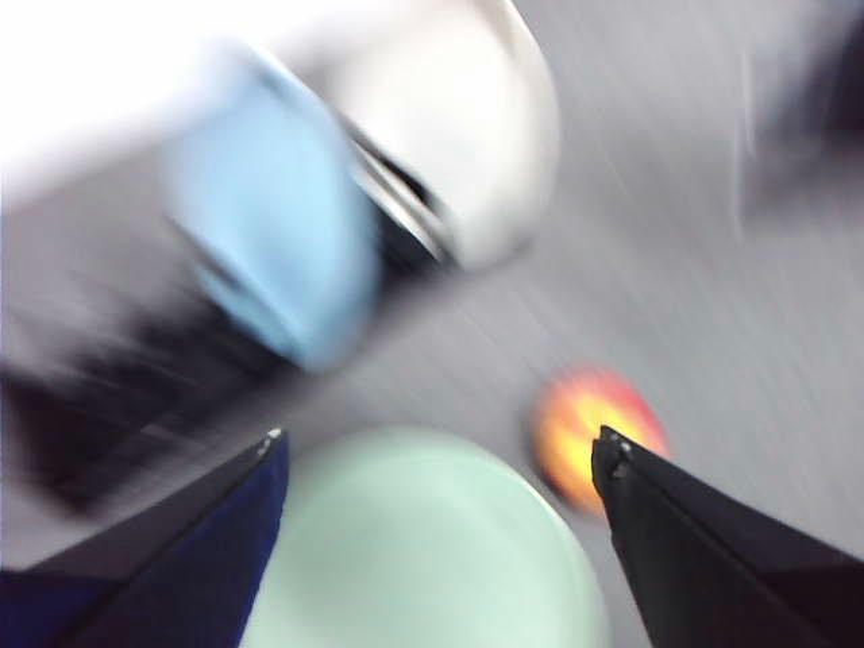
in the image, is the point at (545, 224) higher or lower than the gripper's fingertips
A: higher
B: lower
A: higher
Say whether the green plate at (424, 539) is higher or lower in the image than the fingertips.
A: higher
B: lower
B: lower
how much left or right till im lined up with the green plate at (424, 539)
Left 0.4 inches.
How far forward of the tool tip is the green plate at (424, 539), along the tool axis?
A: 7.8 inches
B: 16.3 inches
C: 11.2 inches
A: 7.8 inches
